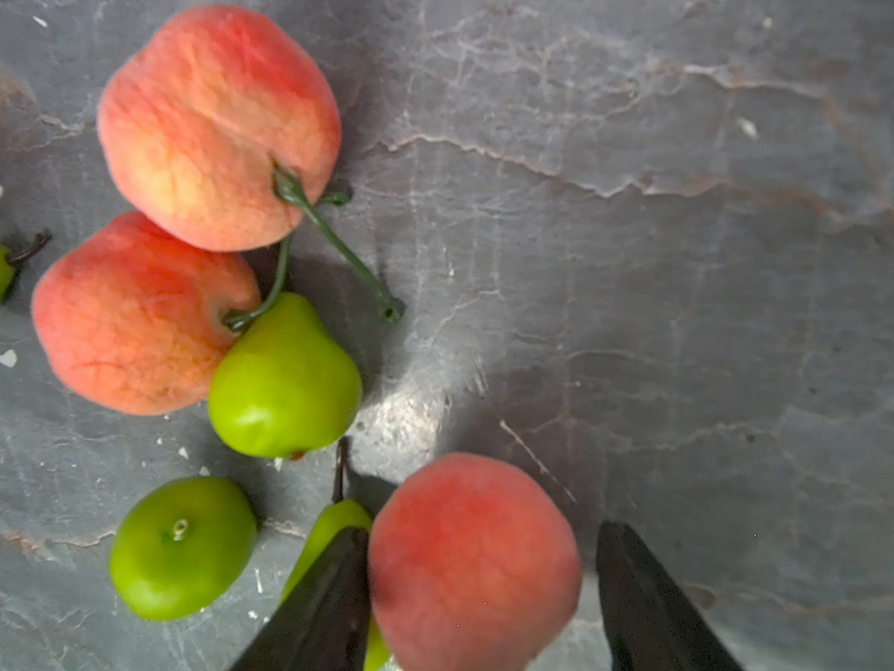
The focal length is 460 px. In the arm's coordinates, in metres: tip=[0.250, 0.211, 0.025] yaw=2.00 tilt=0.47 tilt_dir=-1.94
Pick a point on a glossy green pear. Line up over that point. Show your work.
Glossy green pear: pixel (285, 386)
Spot straight below the gripper: (477, 549)
Offset right in the image: about -0.039 m
Offset up in the image: about 0.031 m
Image right, in the arm's axes = (cos(yaw), sin(yaw)) = (cos(2.00), sin(2.00)) = (-0.416, 0.909)
Image up, in the arm's axes = (-sin(yaw), cos(yaw)) = (-0.909, -0.416)
Move = offset right * image right + offset up * image up = -0.039 * (-0.416, 0.909) + 0.031 * (-0.909, -0.416) = (-0.012, -0.048) m
New position = tip + move = (0.250, 0.211) + (-0.012, -0.048) = (0.238, 0.163) m
Distance to move = sqrt((-0.012)^2 + (-0.048)^2) = 0.049 m
Lined up to begin with (within 0.02 m)? 0.049 >= 0.02, so no
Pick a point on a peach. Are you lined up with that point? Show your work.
Peach: pixel (477, 577)
Spot straight below the gripper: (477, 549)
Offset right in the image: about 0.006 m
Offset up in the image: about 0.007 m, after correcting for the viewing angle (in raw pixels, the point is below the landing spot)
Image right, in the arm's axes = (cos(yaw), sin(yaw)) = (cos(2.00), sin(2.00)) = (-0.416, 0.909)
Image up, in the arm's axes = (-sin(yaw), cos(yaw)) = (-0.909, -0.416)
Move = offset right * image right + offset up * image up = 0.006 * (-0.416, 0.909) + 0.007 * (-0.909, -0.416) = (-0.009, 0.003) m
New position = tip + move = (0.250, 0.211) + (-0.009, 0.003) = (0.241, 0.214) m
Distance to move = sqrt((-0.009)^2 + 0.003^2) = 0.009 m
Lined up (within 0.02 m)? 0.009 < 0.02, so yes
